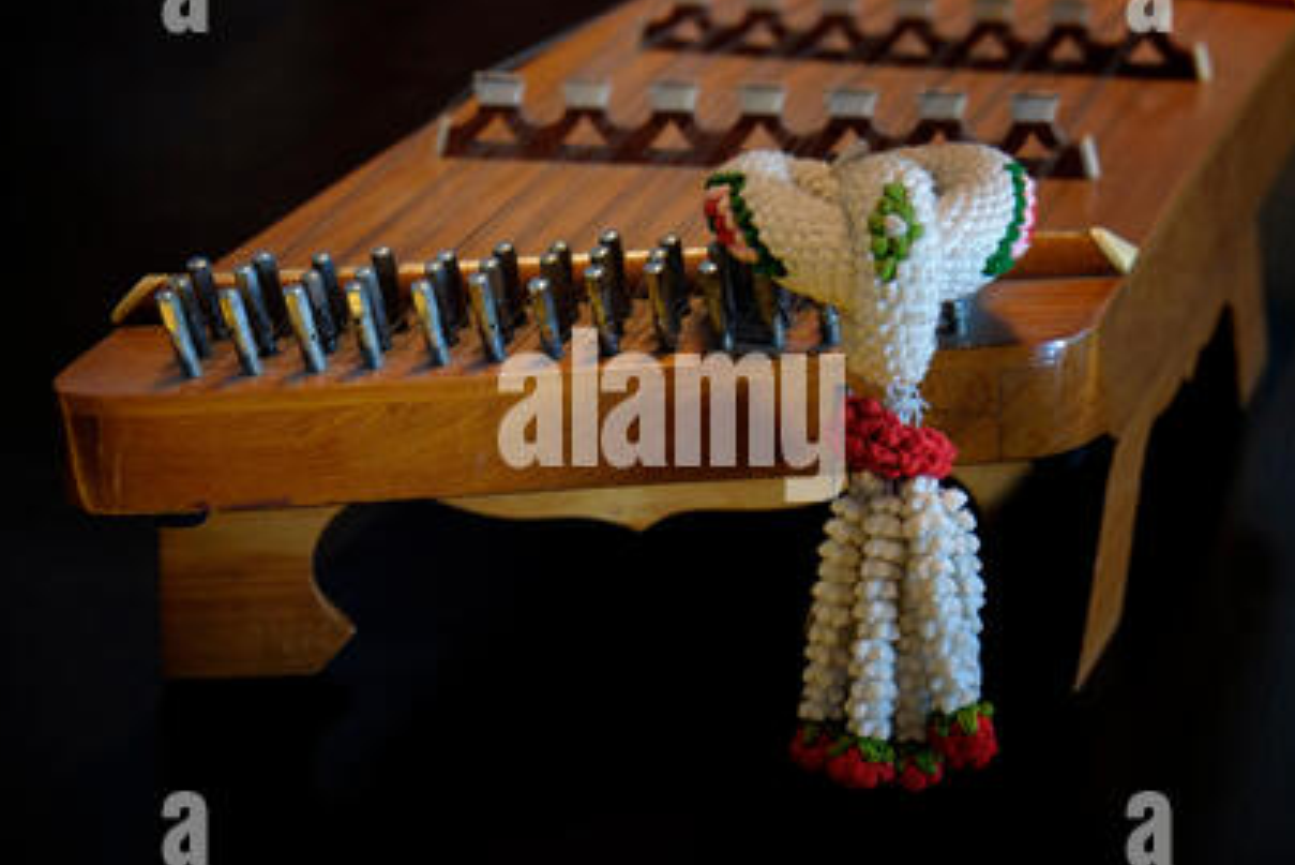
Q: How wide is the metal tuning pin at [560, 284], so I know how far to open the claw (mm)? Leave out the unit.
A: 7
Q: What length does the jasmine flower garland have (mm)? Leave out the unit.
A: 175
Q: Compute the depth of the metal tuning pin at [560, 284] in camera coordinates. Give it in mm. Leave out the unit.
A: 834
